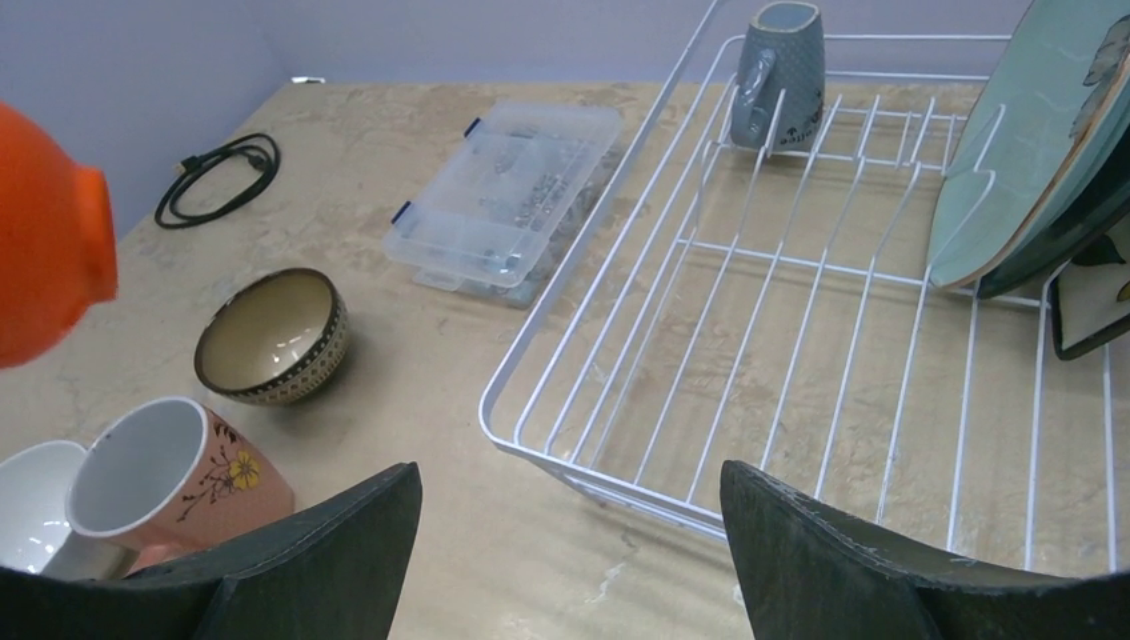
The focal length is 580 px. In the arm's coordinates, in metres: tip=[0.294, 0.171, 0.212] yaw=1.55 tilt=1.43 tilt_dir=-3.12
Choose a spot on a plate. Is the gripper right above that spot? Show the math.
Plate: at (1057, 83)
Where the gripper would land: (669, 633)
Gap right in the image ≈ 0.243 m
Gap up in the image ≈ 0.217 m
Image right, in the arm's axes = (cos(yaw), sin(yaw)) = (cos(1.55), sin(1.55)) = (0.021, 1.000)
Image up, in the arm's axes = (-sin(yaw), cos(yaw)) = (-1.000, 0.021)
Move = gap right × image right + gap up × image up = 0.243 × (0.021, 1.000) + 0.217 × (-1.000, 0.021) = (-0.212, 0.248) m
New position = tip + move = (0.294, 0.171) + (-0.212, 0.248) = (0.082, 0.419) m
Distance to move = √((-0.212)² + 0.248²) = 0.326 m
Lined up (within 0.02 m)? 0.326 ≥ 0.02, so no
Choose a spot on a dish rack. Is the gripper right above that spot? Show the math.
Dish rack: at (742, 334)
Where the gripper would land: (669, 633)
Gap right in the image ≈ 0.070 m
Gap up in the image ≈ 0.178 m
Image right, in the arm's axes = (cos(yaw), sin(yaw)) = (cos(1.55), sin(1.55)) = (0.021, 1.000)
Image up, in the arm's axes = (-sin(yaw), cos(yaw)) = (-1.000, 0.021)
Move = gap right × image right + gap up × image up = 0.070 × (0.021, 1.000) + 0.178 × (-1.000, 0.021) = (-0.177, 0.074) m
New position = tip + move = (0.294, 0.171) + (-0.177, 0.074) = (0.117, 0.245) m
Distance to move = √((-0.177)² + 0.074²) = 0.192 m
Lined up (within 0.02 m)? 0.192 ≥ 0.02, so no
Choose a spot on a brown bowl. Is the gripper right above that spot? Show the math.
Brown bowl: at (272, 346)
Where the gripper would land: (669, 633)
Gap right in the image ≈ -0.293 m
Gap up in the image ≈ 0.220 m
Image right, in the arm's axes = (cos(yaw), sin(yaw)) = (cos(1.55), sin(1.55)) = (0.021, 1.000)
Image up, in the arm's axes = (-sin(yaw), cos(yaw)) = (-1.000, 0.021)
Move = gap right × image right + gap up × image up = -0.293 × (0.021, 1.000) + 0.220 × (-1.000, 0.021) = (-0.226, -0.288) m
New position = tip + move = (0.294, 0.171) + (-0.226, -0.288) = (0.068, -0.117) m
Distance to move = √((-0.226)² + (-0.288)²) = 0.366 m
Lined up (within 0.02 m)? 0.366 ≥ 0.02, so no
